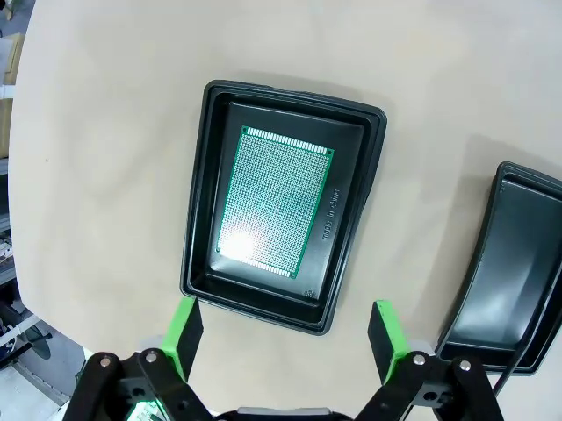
Question: the tray near (290, 288) how wide
Measure in cm.
Answer: 13 centimeters

Question: What depth would a depth sensor at the camera report for the tray near (290, 288) (cm)?
Answer: 28 centimeters

